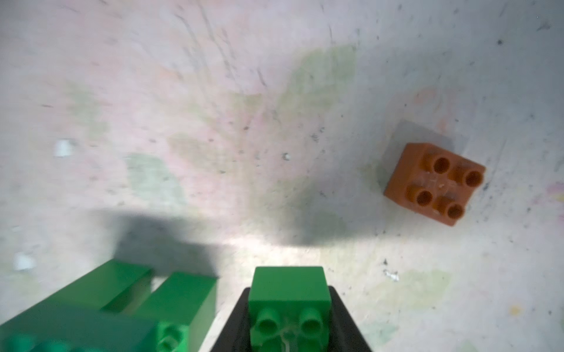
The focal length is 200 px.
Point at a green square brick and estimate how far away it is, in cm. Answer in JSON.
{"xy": [288, 295], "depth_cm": 7.4}
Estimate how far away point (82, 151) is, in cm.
13.0
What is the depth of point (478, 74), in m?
0.103
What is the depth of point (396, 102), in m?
0.109
